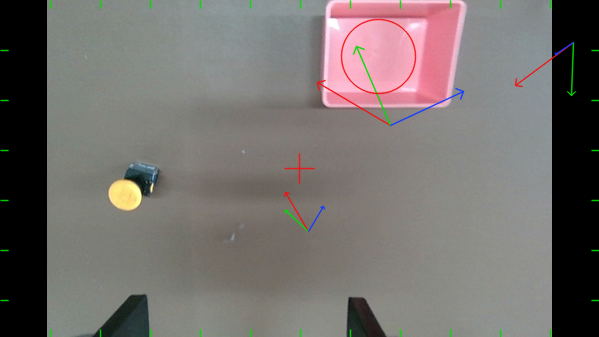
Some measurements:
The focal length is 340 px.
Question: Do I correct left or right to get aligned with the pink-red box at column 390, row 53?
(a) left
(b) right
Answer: b

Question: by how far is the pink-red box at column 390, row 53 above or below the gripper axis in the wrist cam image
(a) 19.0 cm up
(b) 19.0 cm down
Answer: a

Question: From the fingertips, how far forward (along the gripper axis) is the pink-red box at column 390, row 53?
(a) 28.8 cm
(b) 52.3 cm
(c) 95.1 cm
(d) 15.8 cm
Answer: a

